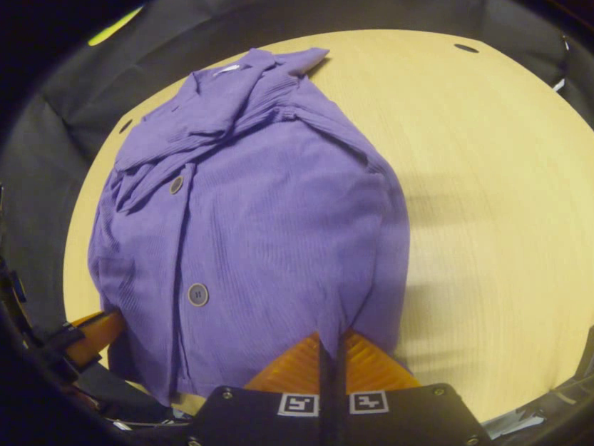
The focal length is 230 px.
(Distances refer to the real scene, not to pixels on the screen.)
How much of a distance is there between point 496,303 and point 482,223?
2.60 inches

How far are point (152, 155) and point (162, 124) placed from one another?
164 millimetres

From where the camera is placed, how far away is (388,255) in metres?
0.133

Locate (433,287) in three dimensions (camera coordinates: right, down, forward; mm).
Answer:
(85, 45, 119)

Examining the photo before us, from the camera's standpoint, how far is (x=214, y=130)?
192 millimetres

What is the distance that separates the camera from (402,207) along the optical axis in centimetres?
14.2

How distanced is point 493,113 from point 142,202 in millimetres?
411

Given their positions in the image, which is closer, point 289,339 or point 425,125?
point 289,339

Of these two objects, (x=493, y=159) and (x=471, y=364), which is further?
(x=493, y=159)

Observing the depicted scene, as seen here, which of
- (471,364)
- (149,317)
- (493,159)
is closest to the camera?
(471,364)

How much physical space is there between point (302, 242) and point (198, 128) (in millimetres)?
169

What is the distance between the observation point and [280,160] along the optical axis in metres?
0.187

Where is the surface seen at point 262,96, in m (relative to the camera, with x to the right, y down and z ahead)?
(-0.042, -0.154, 0.212)

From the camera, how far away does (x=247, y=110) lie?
0.694ft

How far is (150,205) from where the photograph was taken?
0.220 meters

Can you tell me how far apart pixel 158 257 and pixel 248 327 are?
0.116m

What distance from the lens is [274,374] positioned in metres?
0.087

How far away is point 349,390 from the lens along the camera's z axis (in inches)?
2.73

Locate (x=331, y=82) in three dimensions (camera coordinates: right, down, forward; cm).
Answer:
(3.5, -20.2, 23.7)

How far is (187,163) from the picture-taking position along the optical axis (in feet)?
0.694

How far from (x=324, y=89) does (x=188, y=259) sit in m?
0.253

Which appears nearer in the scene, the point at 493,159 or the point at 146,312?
the point at 493,159

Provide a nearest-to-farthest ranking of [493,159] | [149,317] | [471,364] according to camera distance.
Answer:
[471,364] < [493,159] < [149,317]
